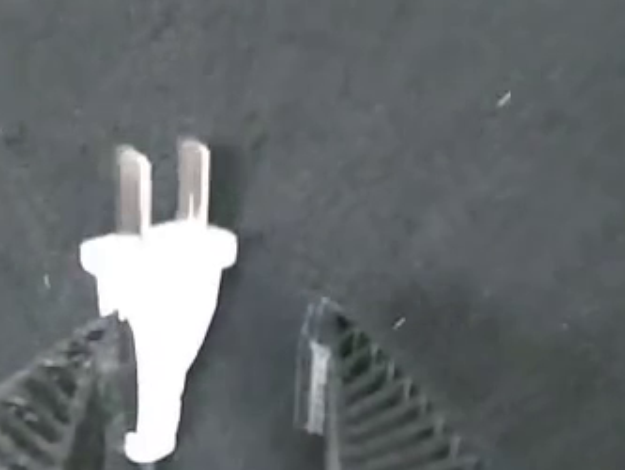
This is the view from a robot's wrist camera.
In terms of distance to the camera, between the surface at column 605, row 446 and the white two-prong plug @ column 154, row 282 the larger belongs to the surface at column 605, row 446.
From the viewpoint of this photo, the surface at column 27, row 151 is 13.7cm away.
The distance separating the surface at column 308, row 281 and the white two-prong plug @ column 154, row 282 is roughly 3.2cm.
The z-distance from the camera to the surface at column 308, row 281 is 14.7cm.
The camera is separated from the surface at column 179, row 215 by 14.1cm.
